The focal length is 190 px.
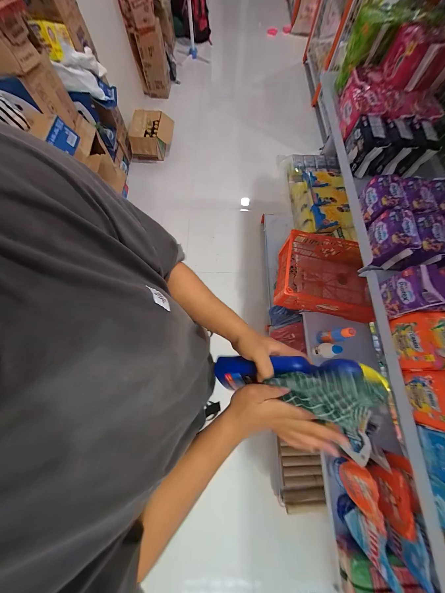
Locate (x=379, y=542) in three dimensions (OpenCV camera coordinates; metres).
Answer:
(0.419, 0.657, 0.515)

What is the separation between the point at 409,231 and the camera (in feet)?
1.376

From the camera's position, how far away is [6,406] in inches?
4.73

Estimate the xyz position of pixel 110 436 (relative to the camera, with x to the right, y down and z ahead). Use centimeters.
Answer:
(-9.2, 11.5, 15.8)

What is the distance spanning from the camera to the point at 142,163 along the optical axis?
1.859 meters

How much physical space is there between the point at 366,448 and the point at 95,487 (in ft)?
2.303

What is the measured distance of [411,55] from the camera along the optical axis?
1.763 ft

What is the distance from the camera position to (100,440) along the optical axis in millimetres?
153

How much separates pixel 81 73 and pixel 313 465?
256.9 centimetres

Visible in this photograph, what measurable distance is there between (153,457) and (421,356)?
0.462 meters

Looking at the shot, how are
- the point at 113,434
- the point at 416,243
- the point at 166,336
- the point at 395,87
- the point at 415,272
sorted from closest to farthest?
the point at 113,434 < the point at 166,336 < the point at 415,272 < the point at 416,243 < the point at 395,87

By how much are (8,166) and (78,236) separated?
0.051 meters

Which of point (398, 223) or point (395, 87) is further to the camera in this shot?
point (395, 87)

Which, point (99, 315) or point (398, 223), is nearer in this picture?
point (99, 315)

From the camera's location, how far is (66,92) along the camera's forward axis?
1152mm

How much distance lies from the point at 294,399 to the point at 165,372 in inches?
7.10

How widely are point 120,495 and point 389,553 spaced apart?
87.8cm

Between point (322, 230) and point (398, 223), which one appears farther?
point (322, 230)

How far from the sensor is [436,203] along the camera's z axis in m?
0.451

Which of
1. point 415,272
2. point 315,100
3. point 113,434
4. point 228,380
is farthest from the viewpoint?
point 315,100

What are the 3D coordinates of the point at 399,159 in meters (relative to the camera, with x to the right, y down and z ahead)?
(0.495, -0.384, 0.542)

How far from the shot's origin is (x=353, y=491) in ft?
1.905

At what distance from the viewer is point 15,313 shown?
0.405ft
